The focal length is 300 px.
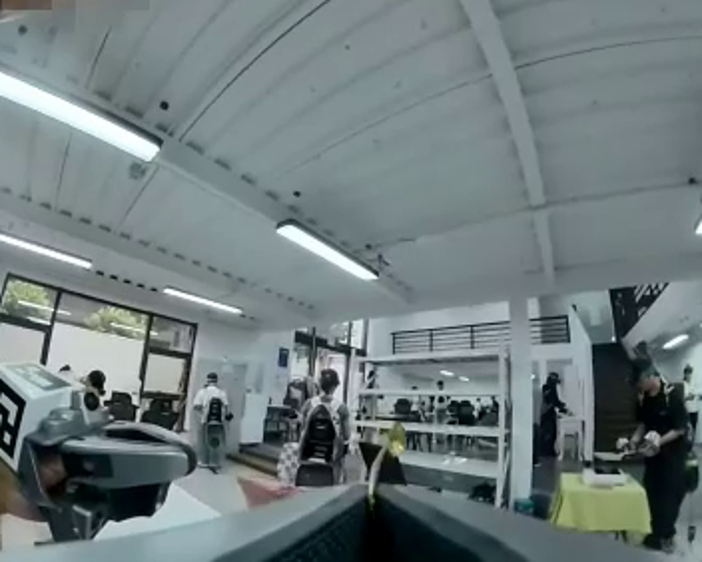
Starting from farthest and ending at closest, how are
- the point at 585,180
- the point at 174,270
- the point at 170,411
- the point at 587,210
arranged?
1. the point at 174,270
2. the point at 170,411
3. the point at 587,210
4. the point at 585,180

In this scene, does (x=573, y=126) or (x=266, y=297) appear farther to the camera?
(x=266, y=297)

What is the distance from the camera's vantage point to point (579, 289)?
9.545ft

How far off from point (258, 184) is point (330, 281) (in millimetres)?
2020

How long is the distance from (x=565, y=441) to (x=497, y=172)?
4968mm

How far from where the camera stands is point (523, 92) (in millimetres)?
1411

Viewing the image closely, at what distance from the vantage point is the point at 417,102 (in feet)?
5.266

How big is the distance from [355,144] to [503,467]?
10.159 ft

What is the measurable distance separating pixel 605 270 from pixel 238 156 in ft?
12.291

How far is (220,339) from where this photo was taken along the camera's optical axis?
18.147ft

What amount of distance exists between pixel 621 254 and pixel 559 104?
218.9 cm

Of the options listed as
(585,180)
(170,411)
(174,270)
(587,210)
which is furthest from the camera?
(174,270)

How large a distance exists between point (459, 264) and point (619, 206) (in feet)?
5.693

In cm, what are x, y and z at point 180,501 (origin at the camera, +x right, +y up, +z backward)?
(-76.6, -91.5, -99.4)

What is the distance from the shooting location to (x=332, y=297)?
4.738m

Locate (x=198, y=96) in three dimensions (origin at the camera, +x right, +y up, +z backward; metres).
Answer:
(-0.887, 1.106, -1.604)

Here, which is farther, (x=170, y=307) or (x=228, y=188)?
(x=170, y=307)

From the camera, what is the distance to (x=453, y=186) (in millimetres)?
2204

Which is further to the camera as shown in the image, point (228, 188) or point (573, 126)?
point (228, 188)

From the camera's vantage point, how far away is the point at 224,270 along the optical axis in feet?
13.172

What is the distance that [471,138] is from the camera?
177.6 centimetres

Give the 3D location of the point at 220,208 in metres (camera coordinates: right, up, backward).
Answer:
(-1.191, 0.690, -2.701)

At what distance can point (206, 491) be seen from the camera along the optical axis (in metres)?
2.987
